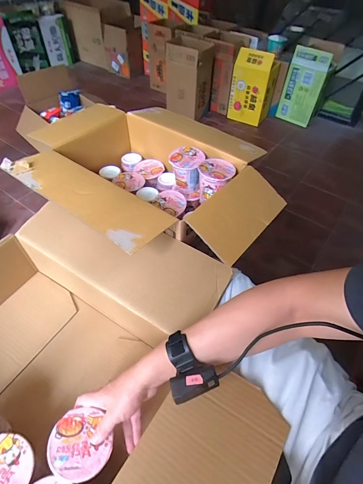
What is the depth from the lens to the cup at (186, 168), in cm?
81.4
